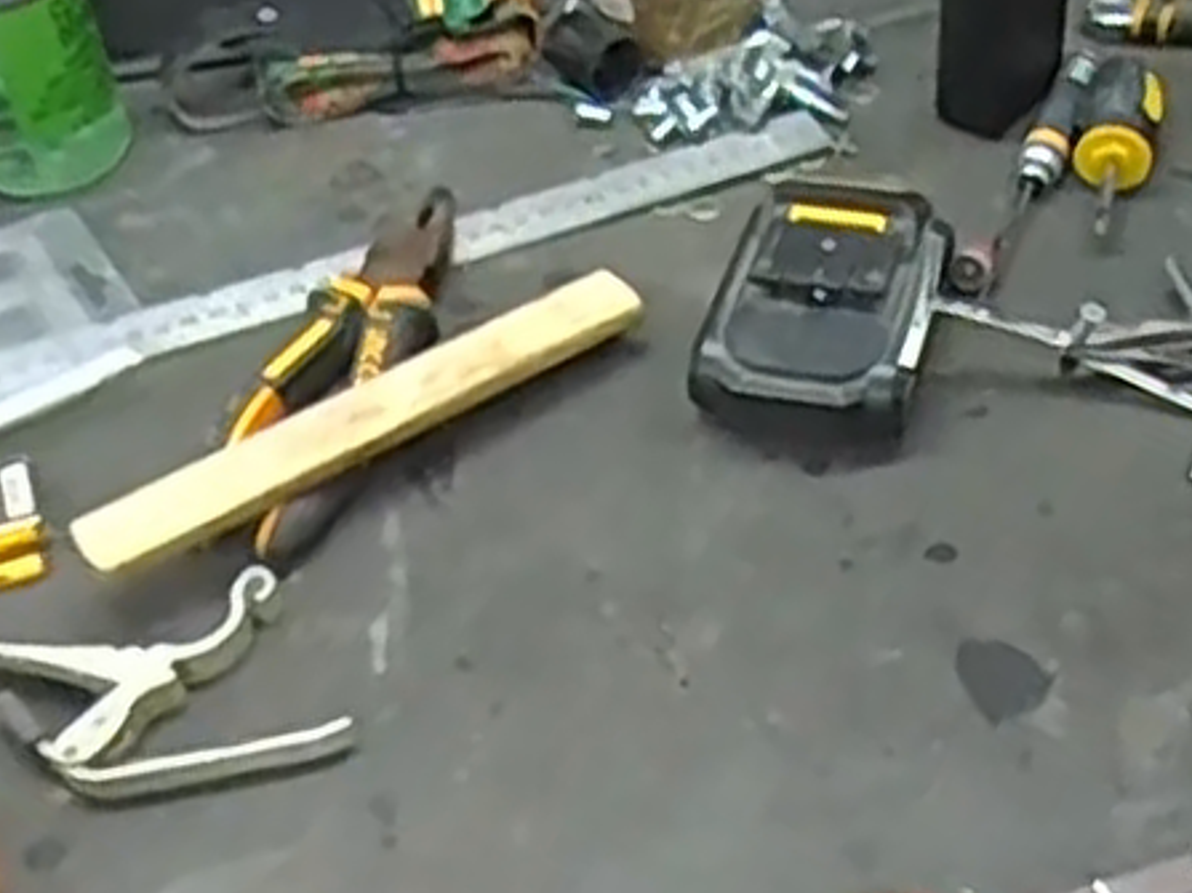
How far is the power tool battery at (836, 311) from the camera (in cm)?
60.6
